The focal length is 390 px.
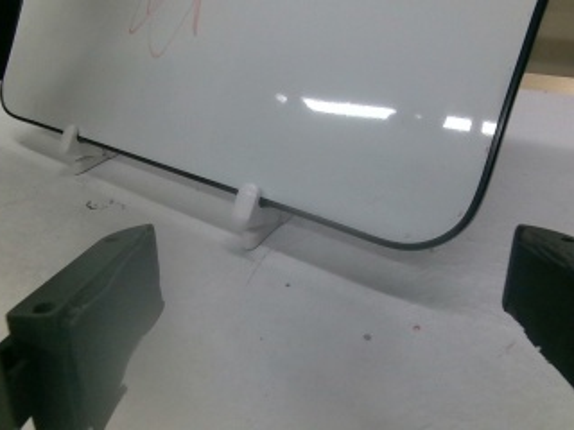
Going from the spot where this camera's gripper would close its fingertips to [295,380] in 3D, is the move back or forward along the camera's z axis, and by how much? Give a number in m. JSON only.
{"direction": "forward", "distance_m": 0.042}

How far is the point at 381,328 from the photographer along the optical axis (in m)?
0.169

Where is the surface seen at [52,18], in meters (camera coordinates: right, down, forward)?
(-0.188, -0.158, 0.315)

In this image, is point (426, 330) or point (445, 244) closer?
point (426, 330)

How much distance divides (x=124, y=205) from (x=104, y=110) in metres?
0.070

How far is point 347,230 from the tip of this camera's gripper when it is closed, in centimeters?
7.0

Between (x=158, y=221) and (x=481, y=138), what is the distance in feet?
0.605

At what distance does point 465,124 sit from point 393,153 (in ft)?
0.102

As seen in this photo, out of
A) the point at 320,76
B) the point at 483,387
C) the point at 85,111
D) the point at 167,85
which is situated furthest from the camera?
the point at 85,111

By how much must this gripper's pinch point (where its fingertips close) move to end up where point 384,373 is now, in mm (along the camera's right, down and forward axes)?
(27, 56, 40)

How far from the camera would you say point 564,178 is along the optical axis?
0.236 m

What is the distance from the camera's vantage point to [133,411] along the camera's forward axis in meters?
0.151

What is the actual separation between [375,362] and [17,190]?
279 millimetres

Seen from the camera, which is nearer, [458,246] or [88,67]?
[458,246]

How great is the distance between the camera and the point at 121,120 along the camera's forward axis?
0.262 metres

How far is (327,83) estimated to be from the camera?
0.190 metres

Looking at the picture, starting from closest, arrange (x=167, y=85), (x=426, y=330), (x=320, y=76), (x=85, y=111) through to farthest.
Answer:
(x=426, y=330)
(x=320, y=76)
(x=167, y=85)
(x=85, y=111)

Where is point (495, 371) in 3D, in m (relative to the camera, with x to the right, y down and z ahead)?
(0.081, 0.061, 0.148)

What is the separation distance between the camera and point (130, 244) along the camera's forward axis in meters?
0.083

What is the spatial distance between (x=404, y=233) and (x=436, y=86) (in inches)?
2.54

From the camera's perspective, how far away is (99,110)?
0.902 ft

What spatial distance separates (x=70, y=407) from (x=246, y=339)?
0.112 meters

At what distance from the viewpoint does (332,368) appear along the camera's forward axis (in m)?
0.157

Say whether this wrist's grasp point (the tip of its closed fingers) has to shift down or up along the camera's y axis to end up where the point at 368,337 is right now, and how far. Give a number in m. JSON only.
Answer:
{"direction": "down", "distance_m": 0.046}

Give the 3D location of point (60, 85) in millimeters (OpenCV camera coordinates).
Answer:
(-174, -100, 302)

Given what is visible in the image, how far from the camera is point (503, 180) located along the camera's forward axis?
242 millimetres

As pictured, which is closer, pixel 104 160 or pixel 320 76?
pixel 320 76
